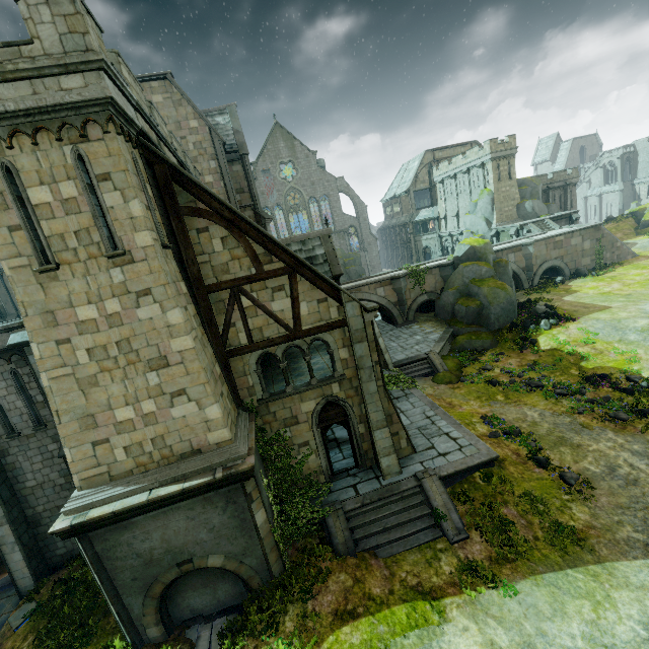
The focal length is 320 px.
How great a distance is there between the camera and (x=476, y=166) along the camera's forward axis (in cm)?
4416

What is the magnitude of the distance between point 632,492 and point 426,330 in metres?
18.6

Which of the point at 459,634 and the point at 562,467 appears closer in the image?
the point at 459,634

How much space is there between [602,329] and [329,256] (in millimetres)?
19055

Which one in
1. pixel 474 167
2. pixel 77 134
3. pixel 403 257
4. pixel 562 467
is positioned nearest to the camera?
pixel 77 134

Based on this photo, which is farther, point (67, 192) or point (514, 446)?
point (514, 446)

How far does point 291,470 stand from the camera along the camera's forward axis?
13156mm

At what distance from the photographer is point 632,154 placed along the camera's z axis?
2506 inches

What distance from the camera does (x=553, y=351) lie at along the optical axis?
70.6ft

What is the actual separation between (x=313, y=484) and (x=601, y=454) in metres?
11.8

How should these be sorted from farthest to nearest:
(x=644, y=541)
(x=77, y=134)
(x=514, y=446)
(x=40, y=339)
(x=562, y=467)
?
(x=514, y=446) > (x=562, y=467) > (x=644, y=541) > (x=40, y=339) > (x=77, y=134)

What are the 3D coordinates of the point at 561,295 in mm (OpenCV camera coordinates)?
(21606, -2637, 29609)

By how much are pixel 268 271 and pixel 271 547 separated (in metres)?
9.02

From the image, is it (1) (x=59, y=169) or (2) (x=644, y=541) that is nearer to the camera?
(1) (x=59, y=169)

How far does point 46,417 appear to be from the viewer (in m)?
12.8

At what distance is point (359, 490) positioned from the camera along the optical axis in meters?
12.7

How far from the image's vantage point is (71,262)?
8211 mm

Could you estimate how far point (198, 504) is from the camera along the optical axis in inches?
368

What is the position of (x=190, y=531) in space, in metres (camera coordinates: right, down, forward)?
(-3.92, 6.06, 9.48)

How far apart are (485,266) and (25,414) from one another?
31283 mm

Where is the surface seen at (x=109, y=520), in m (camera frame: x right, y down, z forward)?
(-5.79, 5.28, 8.73)

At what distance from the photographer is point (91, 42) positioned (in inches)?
286

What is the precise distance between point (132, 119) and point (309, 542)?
14.5m
